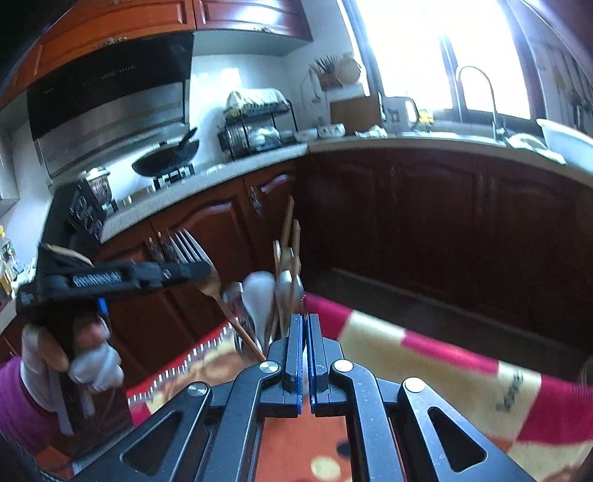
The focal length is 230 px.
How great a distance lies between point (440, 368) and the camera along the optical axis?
0.807 feet

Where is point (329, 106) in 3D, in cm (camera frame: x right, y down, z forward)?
(22.2, -111.7, 134.4)

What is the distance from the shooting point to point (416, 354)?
275 mm

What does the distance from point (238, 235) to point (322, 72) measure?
4.318 feet

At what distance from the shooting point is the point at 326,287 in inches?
51.05

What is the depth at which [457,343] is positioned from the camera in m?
0.765

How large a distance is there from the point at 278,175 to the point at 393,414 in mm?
1019

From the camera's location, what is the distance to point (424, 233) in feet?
2.781

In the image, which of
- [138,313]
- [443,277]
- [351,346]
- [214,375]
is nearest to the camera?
[351,346]

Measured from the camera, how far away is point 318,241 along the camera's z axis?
129.8 cm

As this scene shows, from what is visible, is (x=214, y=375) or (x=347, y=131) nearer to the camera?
(x=214, y=375)

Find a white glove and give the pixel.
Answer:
[95,367]

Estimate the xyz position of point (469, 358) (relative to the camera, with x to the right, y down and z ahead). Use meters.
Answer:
(0.235, 0.131, 0.230)

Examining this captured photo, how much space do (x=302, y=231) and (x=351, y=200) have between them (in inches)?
11.92

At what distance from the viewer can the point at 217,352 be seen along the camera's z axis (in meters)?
0.425

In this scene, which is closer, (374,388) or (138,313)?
(374,388)

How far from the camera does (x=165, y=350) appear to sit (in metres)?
0.765

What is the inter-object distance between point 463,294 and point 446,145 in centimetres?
63.8
